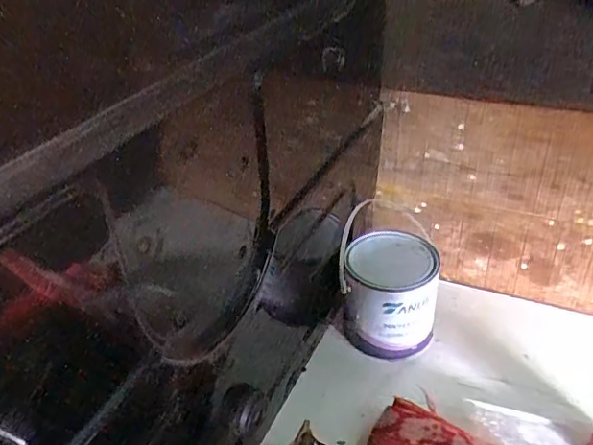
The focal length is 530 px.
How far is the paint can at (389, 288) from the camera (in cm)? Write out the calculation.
Opposite edges: (397, 205), (379, 358)
Physical span: about 25.2 cm
Apparent span = sqrt((397 - 379)^2 + (358 - 205)^2) = 154 px
Depth = focal length * physical span / apparent span = 530 * 25.2 / 154 = 86.7 cm
